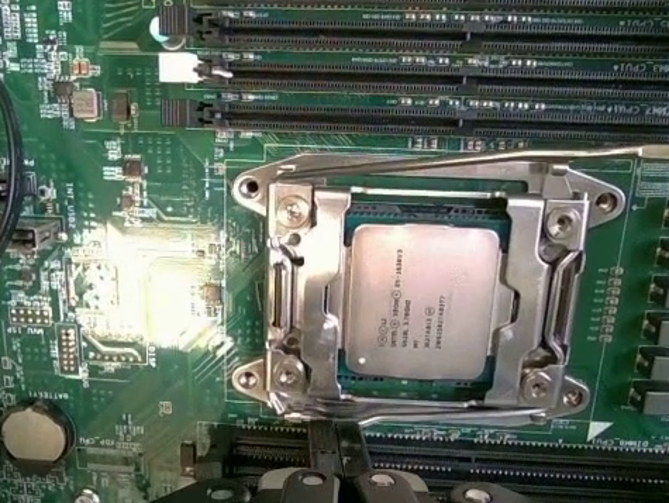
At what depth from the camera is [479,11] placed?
0.140 m

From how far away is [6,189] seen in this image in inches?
5.50

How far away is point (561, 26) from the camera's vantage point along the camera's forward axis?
0.460 feet

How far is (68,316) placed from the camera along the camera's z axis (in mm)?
158

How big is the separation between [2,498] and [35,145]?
116 millimetres

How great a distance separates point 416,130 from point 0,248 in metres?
0.110

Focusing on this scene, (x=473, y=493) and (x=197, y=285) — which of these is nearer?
(x=473, y=493)

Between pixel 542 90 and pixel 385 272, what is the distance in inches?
2.35

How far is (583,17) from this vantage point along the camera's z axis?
14.0 centimetres

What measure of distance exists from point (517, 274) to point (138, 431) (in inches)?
4.74

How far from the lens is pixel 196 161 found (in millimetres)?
149

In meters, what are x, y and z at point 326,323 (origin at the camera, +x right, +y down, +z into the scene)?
(-0.002, 0.020, 0.151)

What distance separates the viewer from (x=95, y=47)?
0.143 meters

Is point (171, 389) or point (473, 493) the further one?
point (171, 389)

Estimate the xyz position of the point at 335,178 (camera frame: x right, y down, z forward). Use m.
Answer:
(0.000, -0.019, 0.148)

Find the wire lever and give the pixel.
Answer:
(462, 417)

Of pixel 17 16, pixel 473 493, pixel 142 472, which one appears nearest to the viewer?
pixel 473 493

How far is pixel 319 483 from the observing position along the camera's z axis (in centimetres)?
10.6
